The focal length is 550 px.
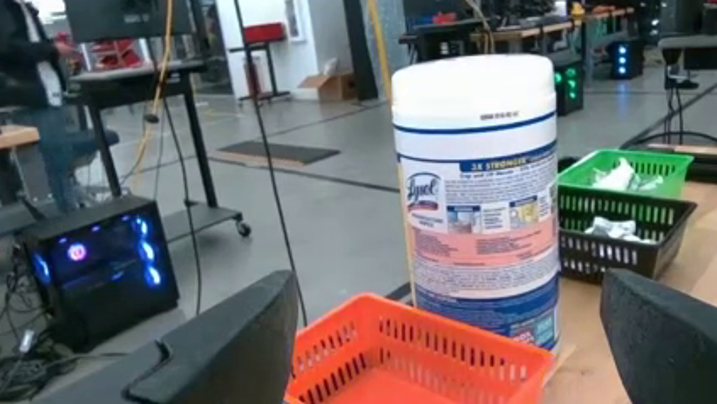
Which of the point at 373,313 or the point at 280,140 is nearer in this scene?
the point at 373,313

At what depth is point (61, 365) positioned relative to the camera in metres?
2.132

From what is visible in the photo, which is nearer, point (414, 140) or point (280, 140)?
point (414, 140)

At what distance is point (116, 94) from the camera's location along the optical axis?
9.671ft

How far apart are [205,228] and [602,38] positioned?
433.3cm

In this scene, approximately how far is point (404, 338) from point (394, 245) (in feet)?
7.602

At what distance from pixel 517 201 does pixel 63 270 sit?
2275 millimetres

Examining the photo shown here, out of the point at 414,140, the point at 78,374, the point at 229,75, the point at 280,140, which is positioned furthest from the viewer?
the point at 229,75

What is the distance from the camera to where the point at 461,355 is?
34.4 centimetres

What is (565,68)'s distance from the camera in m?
4.572

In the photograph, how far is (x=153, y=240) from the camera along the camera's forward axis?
244.5cm

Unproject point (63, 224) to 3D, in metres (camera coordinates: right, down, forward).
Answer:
(-1.173, 0.090, 2.265)

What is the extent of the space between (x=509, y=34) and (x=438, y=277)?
4.340m

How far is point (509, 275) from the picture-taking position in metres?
0.329

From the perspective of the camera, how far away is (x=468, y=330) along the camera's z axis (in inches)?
13.16

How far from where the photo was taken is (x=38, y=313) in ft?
8.050

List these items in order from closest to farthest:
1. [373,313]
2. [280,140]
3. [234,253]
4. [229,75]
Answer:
[373,313], [234,253], [280,140], [229,75]

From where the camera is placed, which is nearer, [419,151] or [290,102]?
[419,151]

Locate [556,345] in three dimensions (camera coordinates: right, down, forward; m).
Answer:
(0.139, 0.100, 0.376)

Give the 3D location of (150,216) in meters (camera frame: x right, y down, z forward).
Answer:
(-0.894, 0.061, 2.428)

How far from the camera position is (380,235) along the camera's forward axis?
2.829 m

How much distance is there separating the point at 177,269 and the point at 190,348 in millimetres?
2934

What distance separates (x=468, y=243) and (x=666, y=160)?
0.403 m
